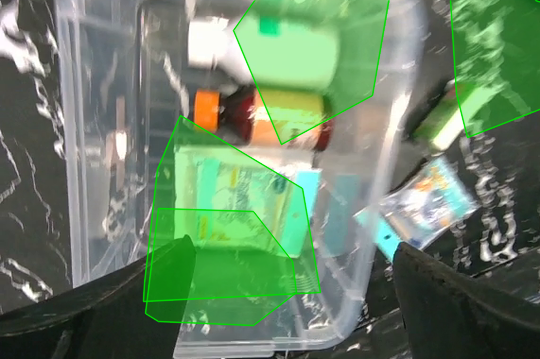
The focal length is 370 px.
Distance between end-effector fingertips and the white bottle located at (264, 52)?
~15.2 centimeters.
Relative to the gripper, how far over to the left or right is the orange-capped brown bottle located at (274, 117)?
1.4 centimeters to the left.
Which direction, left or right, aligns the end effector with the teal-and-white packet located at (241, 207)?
Left.
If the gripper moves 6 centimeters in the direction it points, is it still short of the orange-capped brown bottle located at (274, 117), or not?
Yes.
